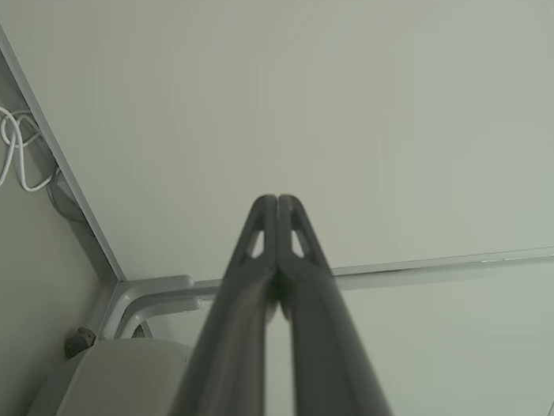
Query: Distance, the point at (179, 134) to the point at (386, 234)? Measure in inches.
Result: ~19.4 in
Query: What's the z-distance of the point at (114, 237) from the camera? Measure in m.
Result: ~0.898 m
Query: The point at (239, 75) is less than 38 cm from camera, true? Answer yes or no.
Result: No
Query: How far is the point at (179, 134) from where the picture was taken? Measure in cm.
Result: ~73.8 cm
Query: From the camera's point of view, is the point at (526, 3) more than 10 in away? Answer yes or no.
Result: Yes
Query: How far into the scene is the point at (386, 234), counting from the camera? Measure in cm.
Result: ~87.2 cm
